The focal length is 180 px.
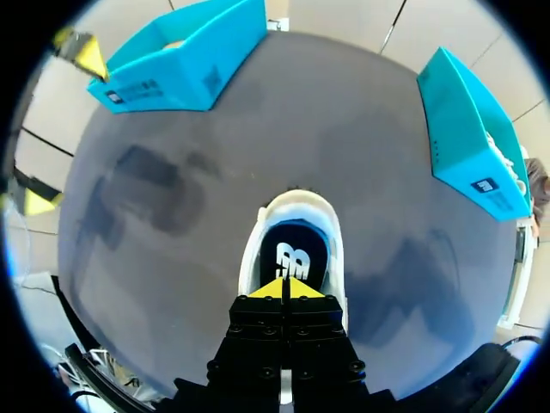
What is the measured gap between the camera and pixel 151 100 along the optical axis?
0.221m

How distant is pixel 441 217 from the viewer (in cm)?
23.6

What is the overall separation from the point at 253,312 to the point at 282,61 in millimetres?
402

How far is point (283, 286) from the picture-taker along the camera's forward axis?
4.02 inches

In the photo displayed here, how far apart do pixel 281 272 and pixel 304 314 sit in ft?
0.220

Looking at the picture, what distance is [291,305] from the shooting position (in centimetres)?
8.0

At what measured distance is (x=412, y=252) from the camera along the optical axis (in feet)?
0.748

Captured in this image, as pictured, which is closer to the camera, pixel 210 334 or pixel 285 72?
pixel 210 334

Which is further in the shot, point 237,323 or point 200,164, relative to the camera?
point 200,164

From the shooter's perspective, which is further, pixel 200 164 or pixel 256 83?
pixel 256 83

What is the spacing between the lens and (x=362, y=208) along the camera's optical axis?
235 millimetres

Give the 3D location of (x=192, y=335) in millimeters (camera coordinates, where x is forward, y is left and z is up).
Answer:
(205, 147, -194)

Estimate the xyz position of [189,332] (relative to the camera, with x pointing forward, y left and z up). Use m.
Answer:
(0.205, 0.152, -0.188)

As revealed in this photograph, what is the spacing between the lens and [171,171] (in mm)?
239

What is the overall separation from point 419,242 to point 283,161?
0.812ft

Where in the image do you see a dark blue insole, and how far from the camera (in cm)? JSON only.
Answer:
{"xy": [292, 253], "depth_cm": 13.5}

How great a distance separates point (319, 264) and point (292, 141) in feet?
0.597

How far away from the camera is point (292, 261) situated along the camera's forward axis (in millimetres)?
137
